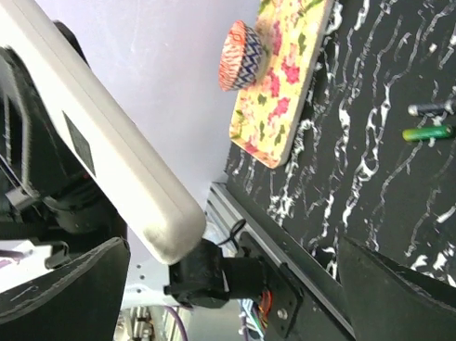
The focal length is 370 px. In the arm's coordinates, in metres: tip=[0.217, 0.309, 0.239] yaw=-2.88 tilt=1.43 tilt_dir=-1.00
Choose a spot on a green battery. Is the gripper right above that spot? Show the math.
Green battery: at (442, 132)
Spot straight below the gripper: (234, 248)
Gap right in the image ≈ -0.036 m (measured parallel to the ground, though from here the point appears right of the landing spot)
Gap up in the image ≈ 0.127 m
Image right, in the arm's axes = (cos(yaw), sin(yaw)) = (cos(-2.88), sin(-2.88)) = (-0.966, -0.259)
Image up, in the arm's axes = (-sin(yaw), cos(yaw)) = (0.259, -0.966)
Move = gap right × image right + gap up × image up = -0.036 × (-0.966, -0.259) + 0.127 × (0.259, -0.966) = (0.068, -0.113) m
New position = tip + move = (0.217, 0.309) + (0.068, -0.113) = (0.285, 0.196) m
Distance to move = √(0.068² + (-0.113)²) = 0.132 m
Lined up (within 0.02 m)? 0.132 ≥ 0.02, so no
